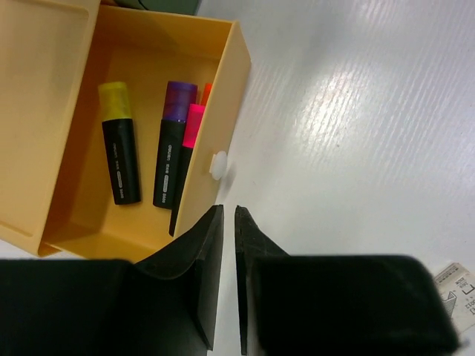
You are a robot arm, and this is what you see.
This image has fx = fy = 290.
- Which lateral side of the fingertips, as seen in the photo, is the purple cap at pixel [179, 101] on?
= left
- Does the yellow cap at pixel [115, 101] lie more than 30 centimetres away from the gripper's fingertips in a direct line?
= No.
